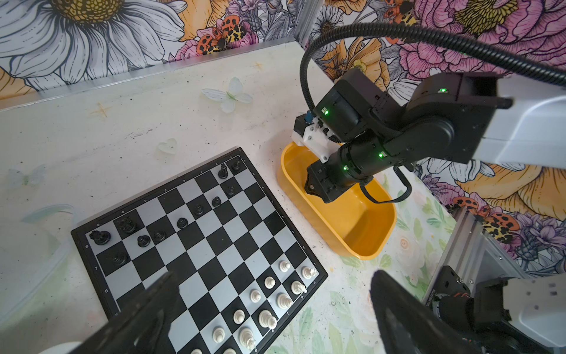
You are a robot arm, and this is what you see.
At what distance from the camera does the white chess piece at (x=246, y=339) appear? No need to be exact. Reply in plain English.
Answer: The picture puts the white chess piece at (x=246, y=339) at a depth of 262 mm.
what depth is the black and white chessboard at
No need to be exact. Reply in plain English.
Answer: The depth of the black and white chessboard is 323 mm.
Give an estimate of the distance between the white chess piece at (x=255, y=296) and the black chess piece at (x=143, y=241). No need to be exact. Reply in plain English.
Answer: The distance of the white chess piece at (x=255, y=296) from the black chess piece at (x=143, y=241) is about 181 mm.
